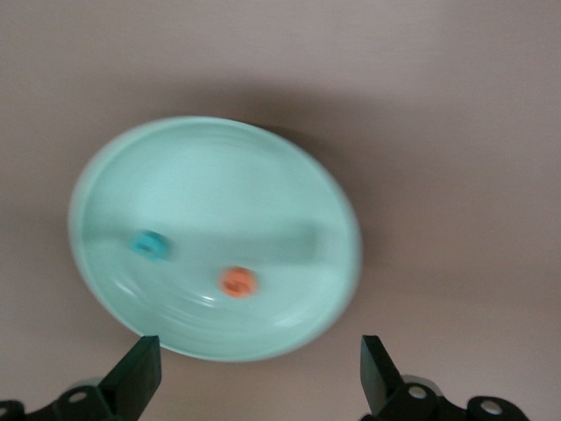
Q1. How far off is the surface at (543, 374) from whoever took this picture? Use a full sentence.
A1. Looking through the camera, the surface at (543, 374) is about 31 cm away.

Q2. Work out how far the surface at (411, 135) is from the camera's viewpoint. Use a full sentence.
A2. In camera coordinates, the surface at (411, 135) has a depth of 22 cm.

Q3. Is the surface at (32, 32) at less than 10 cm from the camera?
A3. No.

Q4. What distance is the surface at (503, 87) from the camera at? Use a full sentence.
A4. The camera is separated from the surface at (503, 87) by 21 cm.

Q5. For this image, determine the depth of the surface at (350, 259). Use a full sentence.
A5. The surface at (350, 259) appears at a camera distance of 24 cm.

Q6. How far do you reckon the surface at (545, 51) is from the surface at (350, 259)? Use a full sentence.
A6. The actual distance between the surface at (545, 51) and the surface at (350, 259) is close to 17 cm.

